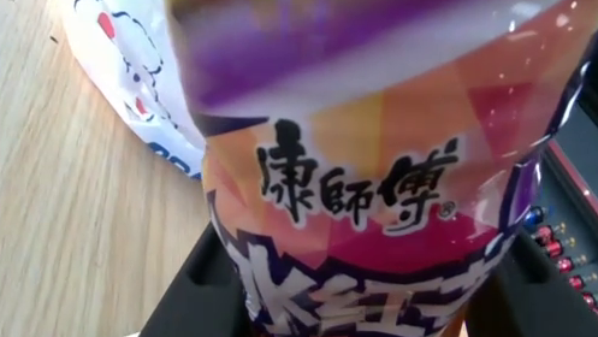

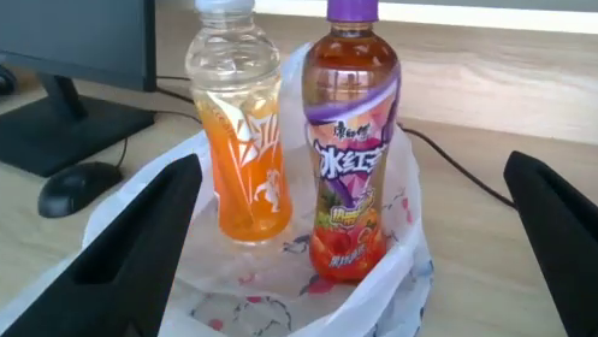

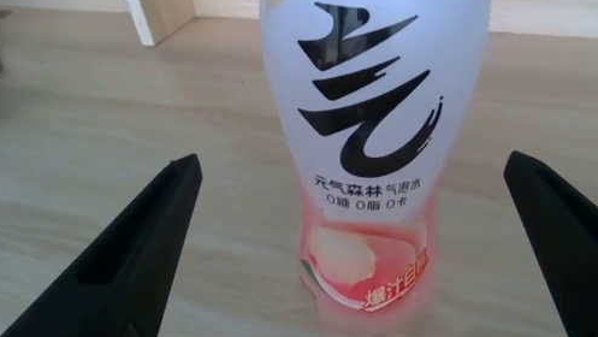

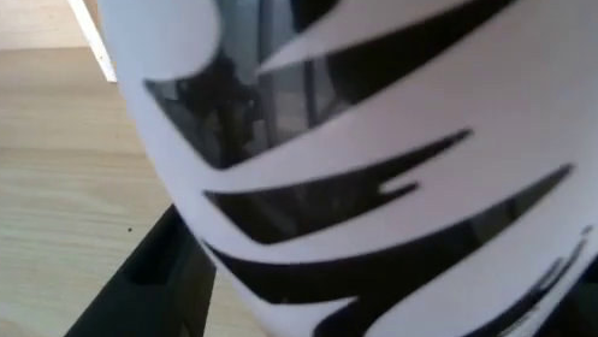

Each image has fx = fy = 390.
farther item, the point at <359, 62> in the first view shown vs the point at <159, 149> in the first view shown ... The point at <159, 149> in the first view shown
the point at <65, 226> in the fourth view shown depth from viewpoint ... 26.8cm
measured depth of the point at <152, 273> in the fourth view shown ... 8.7cm
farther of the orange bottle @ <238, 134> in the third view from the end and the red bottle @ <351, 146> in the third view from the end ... The orange bottle
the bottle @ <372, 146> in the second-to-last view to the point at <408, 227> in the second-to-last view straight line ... 4.6cm
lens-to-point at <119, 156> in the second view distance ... 52.0cm
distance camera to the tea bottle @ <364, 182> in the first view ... 5.6cm
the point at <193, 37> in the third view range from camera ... 50.8cm
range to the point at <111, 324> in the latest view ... 7.3cm
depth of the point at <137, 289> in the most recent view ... 8.0cm
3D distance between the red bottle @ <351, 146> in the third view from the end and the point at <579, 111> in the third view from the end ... 39.4cm
